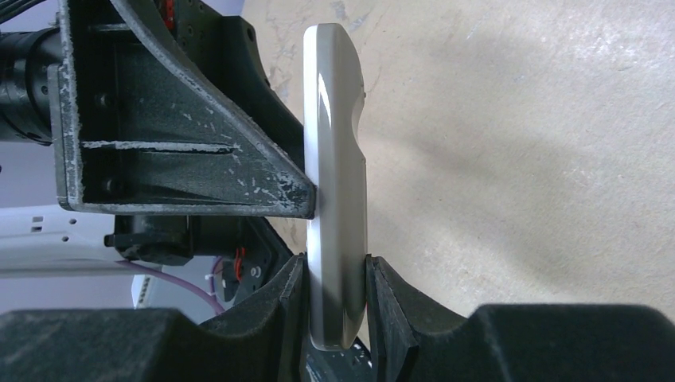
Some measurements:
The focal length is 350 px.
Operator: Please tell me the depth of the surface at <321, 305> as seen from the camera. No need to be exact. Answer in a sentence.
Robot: From the lens, the surface at <321, 305> is about 124 mm away.
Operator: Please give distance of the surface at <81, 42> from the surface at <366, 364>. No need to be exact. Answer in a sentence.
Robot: The direct distance between the surface at <81, 42> and the surface at <366, 364> works out to 281 mm.
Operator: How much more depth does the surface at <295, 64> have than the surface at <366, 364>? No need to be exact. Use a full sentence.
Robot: The distance from the camera to the surface at <295, 64> minus the distance to the surface at <366, 364> comes out to 142 mm.
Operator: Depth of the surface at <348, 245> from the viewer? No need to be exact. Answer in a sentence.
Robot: Measured from the camera, the surface at <348, 245> is 129 mm away.
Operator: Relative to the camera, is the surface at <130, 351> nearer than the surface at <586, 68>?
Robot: Yes
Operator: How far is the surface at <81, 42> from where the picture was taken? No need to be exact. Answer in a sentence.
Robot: The distance from the camera to the surface at <81, 42> is 112 mm.
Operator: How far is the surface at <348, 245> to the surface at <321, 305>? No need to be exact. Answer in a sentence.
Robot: The direct distance between the surface at <348, 245> and the surface at <321, 305> works out to 23 mm.
